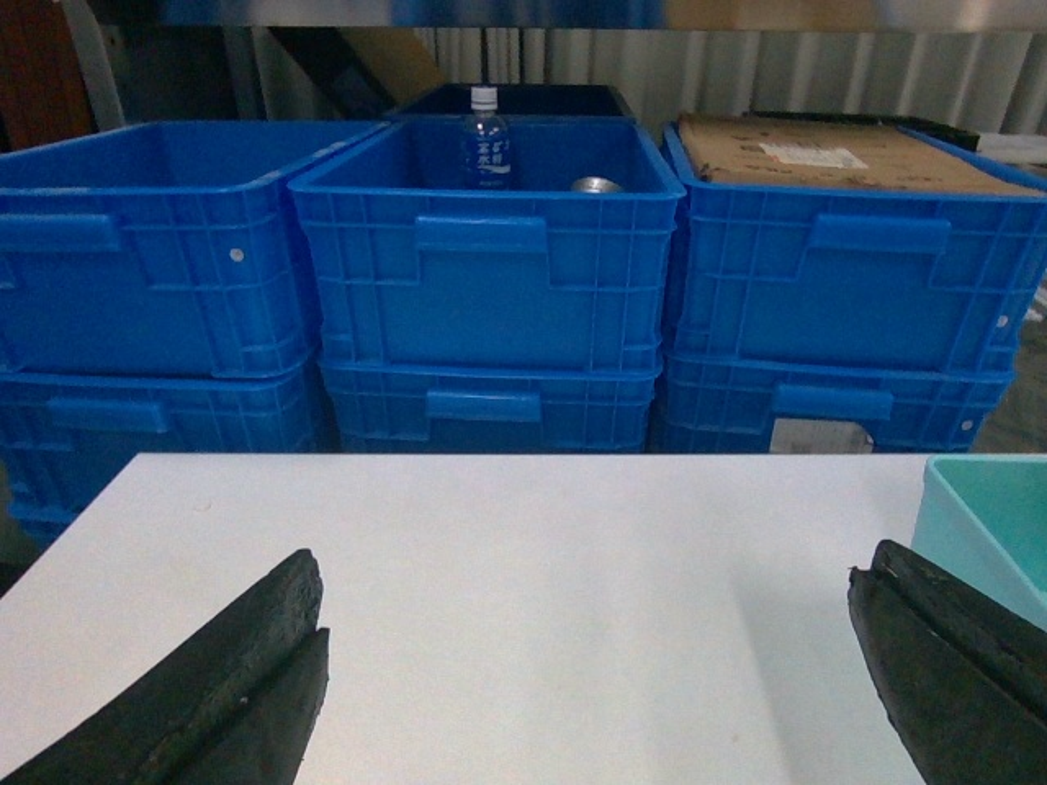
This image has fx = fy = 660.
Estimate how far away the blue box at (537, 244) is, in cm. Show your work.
Real size ≈ 29.2 cm
Endpoints: (310, 241), (667, 247)
Apparent size = √((667 - 310)² + (247 - 241)²) = 357 px
Distance = focal length × real size / apparent size = 660 × 29.2 / 357 = 54.0 cm
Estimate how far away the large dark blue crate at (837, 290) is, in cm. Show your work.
Real size ≈ 15.7 cm
Endpoints: (823, 364), (857, 190)
Apparent size = √((857 - 823)² + (364 - 190)²) = 177 px
Distance = focal length × real size / apparent size = 660 × 15.7 / 177 = 58.5 cm
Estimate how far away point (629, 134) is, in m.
0.86
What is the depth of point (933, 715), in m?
0.09
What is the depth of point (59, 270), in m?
0.53
